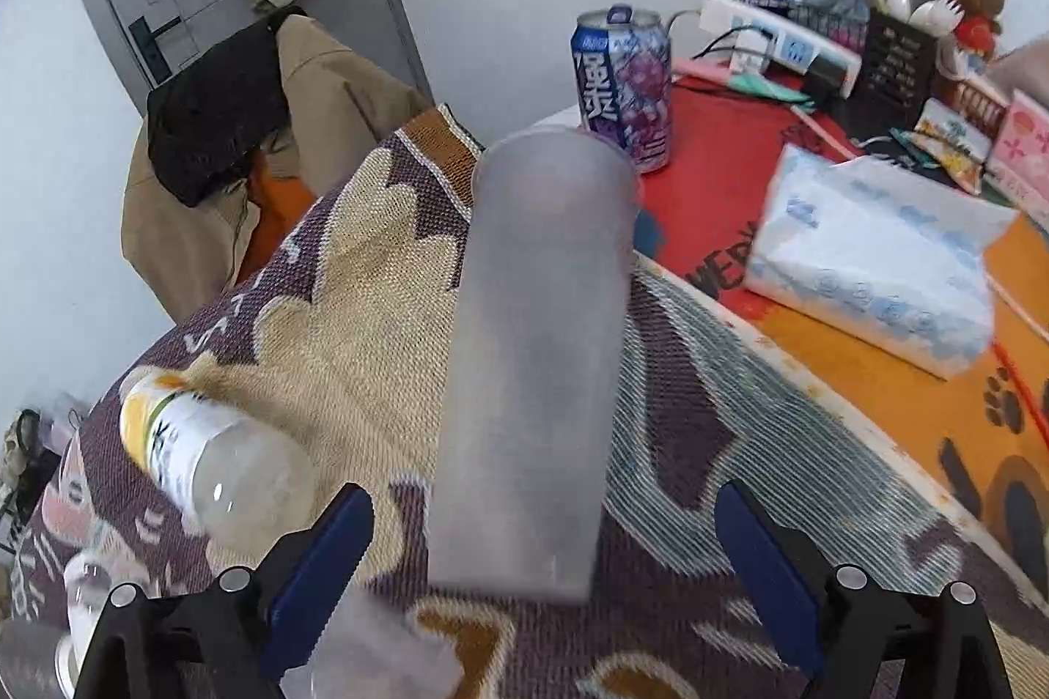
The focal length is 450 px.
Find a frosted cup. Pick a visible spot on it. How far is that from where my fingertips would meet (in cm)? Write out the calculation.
Where the fingertips would meet: pixel (541, 480), depth ≈ 13.1 cm
Frosted cup: pixel (523, 453), depth ≈ 14.4 cm
Ahead = object depth - fingertip depth = 14.4 - 13.1 = 1.3 cm
Right of the fingertips ≈ -0.6 cm
Down from the fingertips ≈ -0.5 cm
Total distance = √(ahead² + right² + down²) = √(1.3² + (-0.6)² + (-0.5)²) = 1.5 cm
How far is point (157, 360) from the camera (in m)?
0.234
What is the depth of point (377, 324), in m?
0.246
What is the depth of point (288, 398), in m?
0.228
